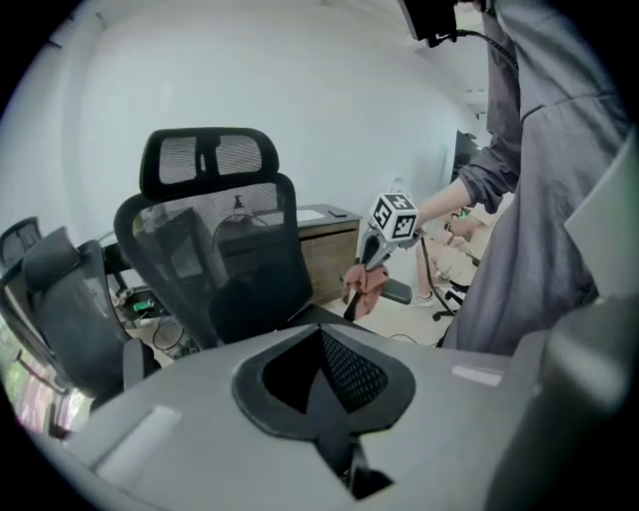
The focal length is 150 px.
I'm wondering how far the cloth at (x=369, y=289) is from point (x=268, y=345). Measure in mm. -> 355 mm.
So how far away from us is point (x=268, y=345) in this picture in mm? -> 74 mm.
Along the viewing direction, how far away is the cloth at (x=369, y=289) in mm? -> 389 mm.
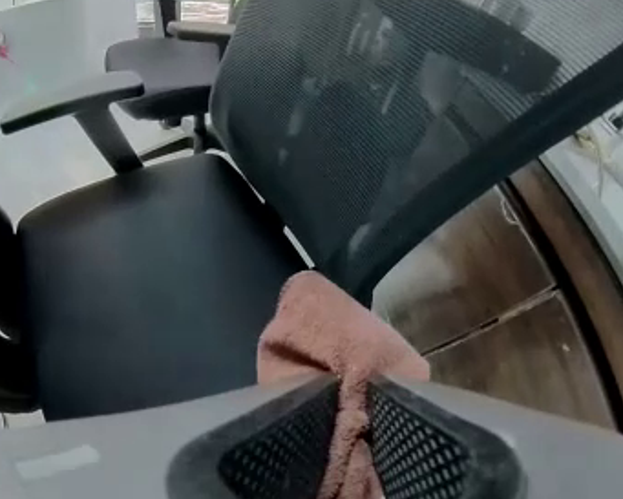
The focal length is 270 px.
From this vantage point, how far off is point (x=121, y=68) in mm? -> 671 mm.
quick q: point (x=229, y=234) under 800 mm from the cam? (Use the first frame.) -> Yep.
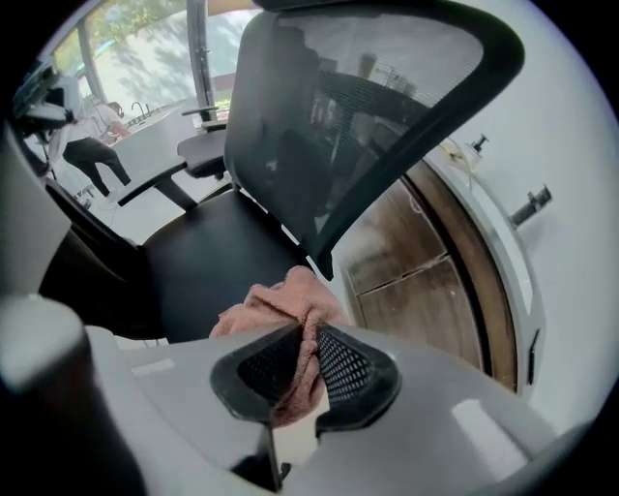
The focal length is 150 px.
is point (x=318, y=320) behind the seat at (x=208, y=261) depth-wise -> Nope.
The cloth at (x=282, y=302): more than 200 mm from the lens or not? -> Nope.
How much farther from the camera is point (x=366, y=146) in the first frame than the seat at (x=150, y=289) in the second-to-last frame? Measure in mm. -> 746 mm.
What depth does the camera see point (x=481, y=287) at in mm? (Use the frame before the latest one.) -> 396 mm.
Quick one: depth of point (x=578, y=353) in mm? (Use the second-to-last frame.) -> 231 mm.
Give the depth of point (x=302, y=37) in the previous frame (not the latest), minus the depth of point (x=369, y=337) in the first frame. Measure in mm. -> 206 mm.
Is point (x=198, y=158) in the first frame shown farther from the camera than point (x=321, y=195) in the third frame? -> Yep.
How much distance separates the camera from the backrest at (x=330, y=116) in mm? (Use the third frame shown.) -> 145 mm.
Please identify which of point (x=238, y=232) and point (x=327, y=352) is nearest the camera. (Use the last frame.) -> Point (x=327, y=352).
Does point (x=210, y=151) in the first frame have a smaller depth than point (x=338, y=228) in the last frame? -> Nope.
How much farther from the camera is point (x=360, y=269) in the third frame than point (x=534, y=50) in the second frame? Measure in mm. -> 417 mm.
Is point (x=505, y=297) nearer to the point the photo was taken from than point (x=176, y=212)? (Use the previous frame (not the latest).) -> Yep.
